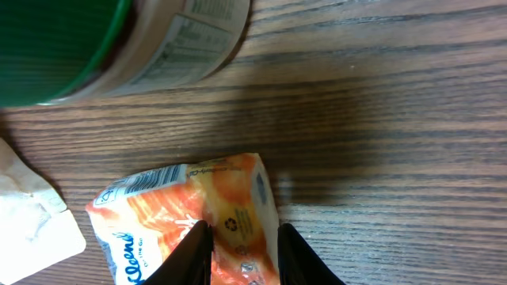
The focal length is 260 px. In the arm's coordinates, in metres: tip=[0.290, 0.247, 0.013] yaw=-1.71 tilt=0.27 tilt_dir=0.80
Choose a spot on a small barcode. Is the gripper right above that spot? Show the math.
Small barcode: at (148, 180)
Spot straight below the gripper: (250, 235)
Gap right in the image ≈ -0.044 m
Gap up in the image ≈ 0.015 m
Image right, in the arm's axes = (cos(yaw), sin(yaw)) = (cos(-1.71), sin(-1.71)) = (-0.139, -0.990)
Image up, in the arm's axes = (-sin(yaw), cos(yaw)) = (0.990, -0.139)
Move = gap right × image right + gap up × image up = -0.044 × (-0.139, -0.990) + 0.015 × (0.990, -0.139) = (0.021, 0.041) m
Target = tip + move = (0.290, 0.247) + (0.021, 0.041) = (0.311, 0.288) m
Distance to move = √(0.021² + 0.041²) = 0.046 m
Lined up (within 0.02 m)? 0.046 ≥ 0.02, so no
